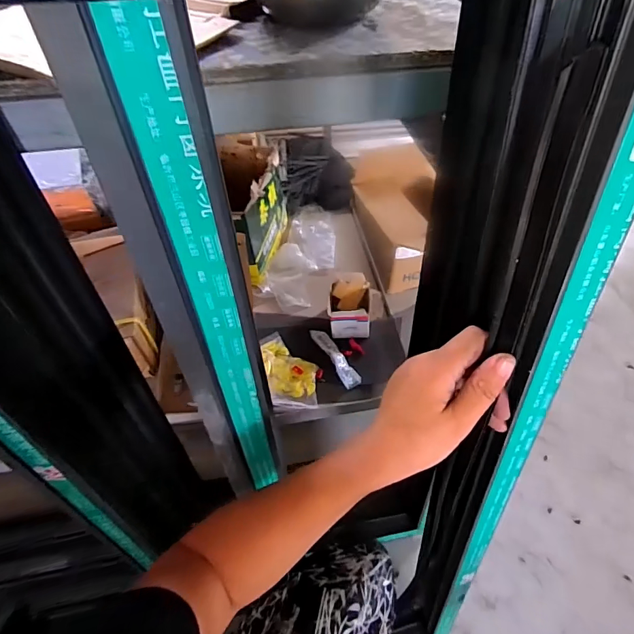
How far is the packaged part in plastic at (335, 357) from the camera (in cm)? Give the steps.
Opposite edges: (315, 330), (356, 386)
Physical size ≈ 16.2 cm
Apparent size = √((356 − 315)² + (386 − 330)²) = 69 px
Focal length ≈ 420 px
Distance = focal length × physical size ÷ apparent size = 420 × 16.2 ÷ 69 = 98.6 cm
